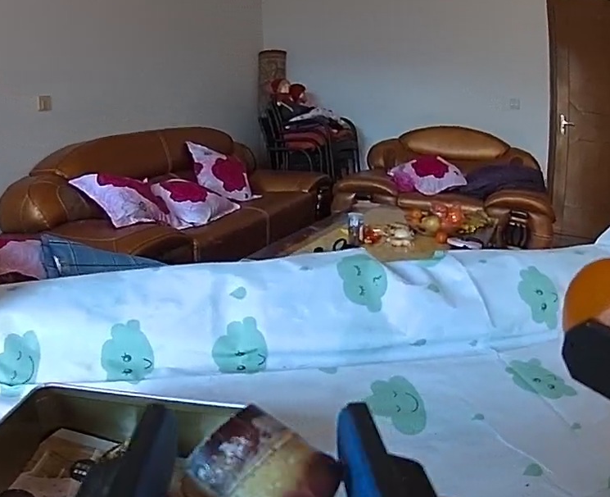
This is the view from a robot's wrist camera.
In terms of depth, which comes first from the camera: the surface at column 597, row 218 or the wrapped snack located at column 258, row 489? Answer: the wrapped snack located at column 258, row 489
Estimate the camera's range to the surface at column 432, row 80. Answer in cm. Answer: 402.5 cm
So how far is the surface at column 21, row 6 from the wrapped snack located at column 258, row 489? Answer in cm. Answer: 288.0 cm
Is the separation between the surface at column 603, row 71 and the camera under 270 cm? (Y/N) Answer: N
